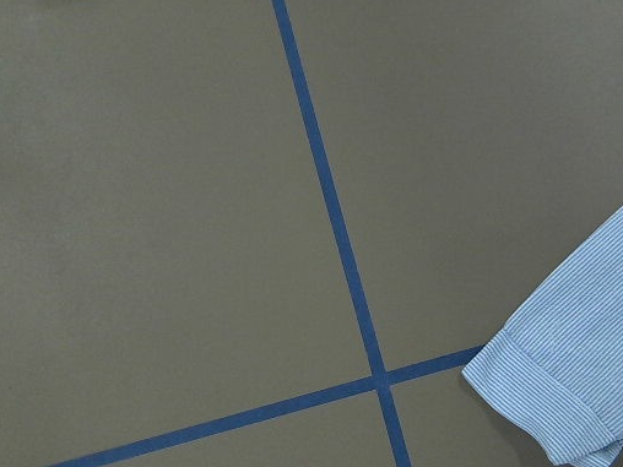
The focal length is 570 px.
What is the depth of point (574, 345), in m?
0.400
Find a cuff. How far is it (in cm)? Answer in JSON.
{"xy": [508, 379], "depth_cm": 39.8}
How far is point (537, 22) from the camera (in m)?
0.447
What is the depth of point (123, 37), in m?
0.461
